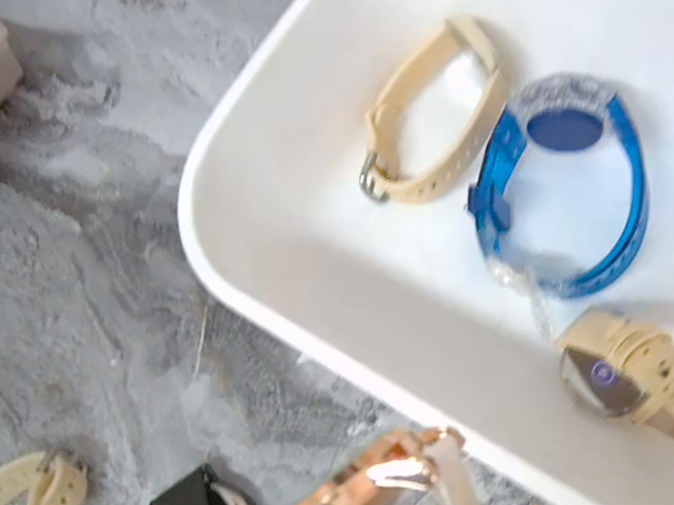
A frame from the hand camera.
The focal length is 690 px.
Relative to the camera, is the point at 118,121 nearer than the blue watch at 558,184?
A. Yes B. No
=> B. No
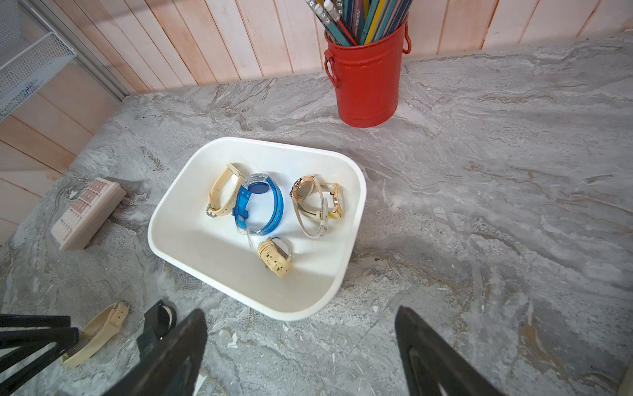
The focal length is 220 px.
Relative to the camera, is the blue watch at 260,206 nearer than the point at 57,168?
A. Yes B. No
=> A. Yes
